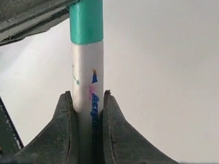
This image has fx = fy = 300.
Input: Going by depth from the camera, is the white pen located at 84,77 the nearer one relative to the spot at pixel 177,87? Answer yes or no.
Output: Yes
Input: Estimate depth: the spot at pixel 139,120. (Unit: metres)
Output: 0.404m
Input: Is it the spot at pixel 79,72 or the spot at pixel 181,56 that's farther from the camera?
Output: The spot at pixel 181,56
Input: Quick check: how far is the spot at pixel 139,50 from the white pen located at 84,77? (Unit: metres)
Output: 0.333m
